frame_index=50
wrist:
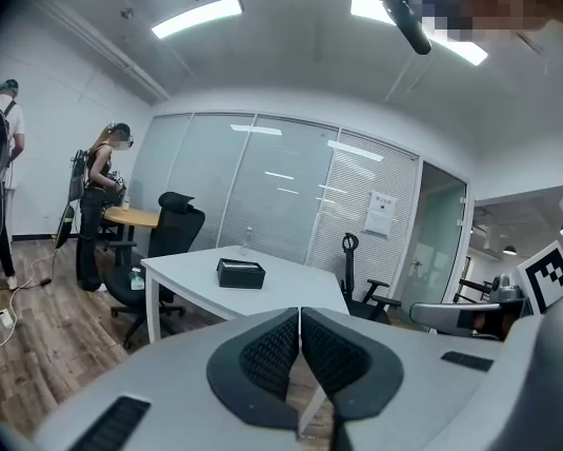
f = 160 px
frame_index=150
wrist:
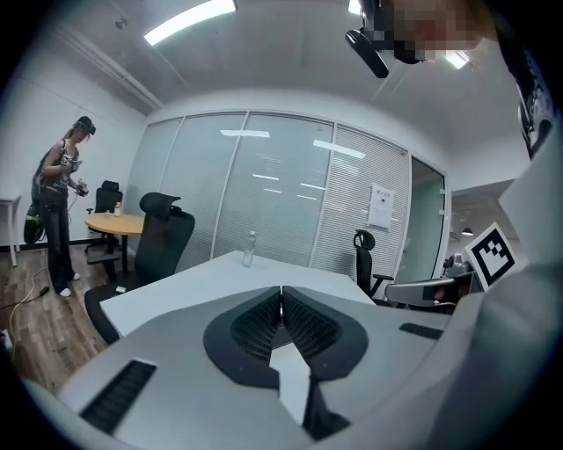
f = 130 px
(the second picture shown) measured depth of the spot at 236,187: 1.4 meters.
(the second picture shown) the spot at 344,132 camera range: 1.3 meters.
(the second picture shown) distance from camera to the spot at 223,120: 1.4 meters.
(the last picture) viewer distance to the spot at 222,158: 1.4 meters.
